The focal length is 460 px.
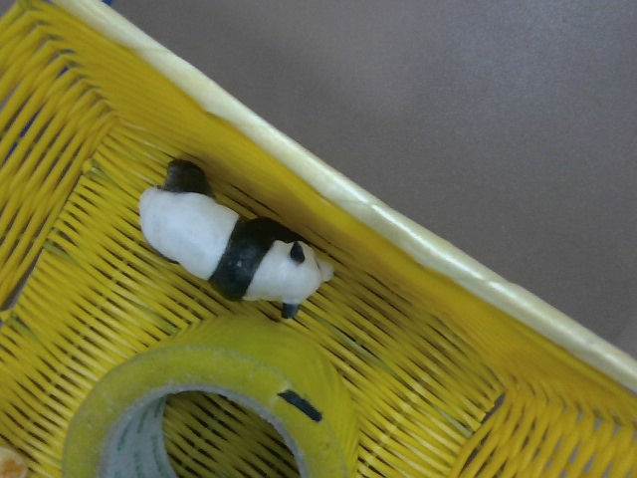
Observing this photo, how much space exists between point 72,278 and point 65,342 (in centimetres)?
3.0

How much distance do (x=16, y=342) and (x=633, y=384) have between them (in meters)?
0.257

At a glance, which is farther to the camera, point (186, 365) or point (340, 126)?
point (340, 126)

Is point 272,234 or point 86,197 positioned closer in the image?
point 272,234

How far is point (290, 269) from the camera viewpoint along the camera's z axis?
0.600 feet

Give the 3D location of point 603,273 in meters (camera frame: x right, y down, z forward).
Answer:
(0.131, 0.017, 0.211)

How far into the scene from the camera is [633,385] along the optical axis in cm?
14.4

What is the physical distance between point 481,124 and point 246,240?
0.395 feet

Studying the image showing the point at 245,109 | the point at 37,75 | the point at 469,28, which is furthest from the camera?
the point at 469,28

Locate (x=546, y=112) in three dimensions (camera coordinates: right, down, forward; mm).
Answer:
(104, -57, 209)

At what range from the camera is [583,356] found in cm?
14.8

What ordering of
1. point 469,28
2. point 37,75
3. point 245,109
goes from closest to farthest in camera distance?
point 245,109 < point 37,75 < point 469,28

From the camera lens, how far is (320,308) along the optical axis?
213mm

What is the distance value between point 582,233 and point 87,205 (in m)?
0.231

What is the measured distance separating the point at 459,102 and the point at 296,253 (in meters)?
0.105

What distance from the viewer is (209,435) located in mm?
220

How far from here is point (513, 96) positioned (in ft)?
0.689

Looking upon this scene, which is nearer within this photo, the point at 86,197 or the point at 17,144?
the point at 17,144

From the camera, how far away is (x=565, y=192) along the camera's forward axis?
21.1cm

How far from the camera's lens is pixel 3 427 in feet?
0.720

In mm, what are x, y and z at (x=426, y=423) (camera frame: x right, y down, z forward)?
(49, 85, 209)

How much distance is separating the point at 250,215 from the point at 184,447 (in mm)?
116

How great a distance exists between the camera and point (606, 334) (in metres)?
0.213
